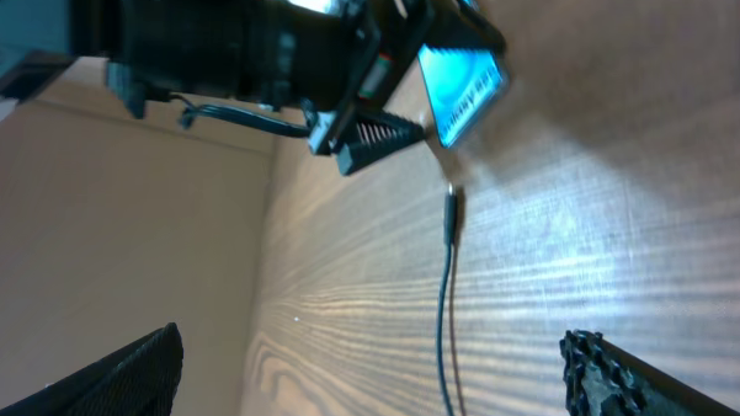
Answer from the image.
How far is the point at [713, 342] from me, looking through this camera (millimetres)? Estimated at 127 mm.
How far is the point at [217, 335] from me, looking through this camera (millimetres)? Estimated at 871 mm.
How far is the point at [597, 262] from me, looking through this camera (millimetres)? Estimated at 168 mm.
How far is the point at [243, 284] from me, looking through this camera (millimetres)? Estimated at 919 mm.
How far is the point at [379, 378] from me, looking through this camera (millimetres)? Estimated at 322 mm.
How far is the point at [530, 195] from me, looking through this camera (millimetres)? Estimated at 210 mm.
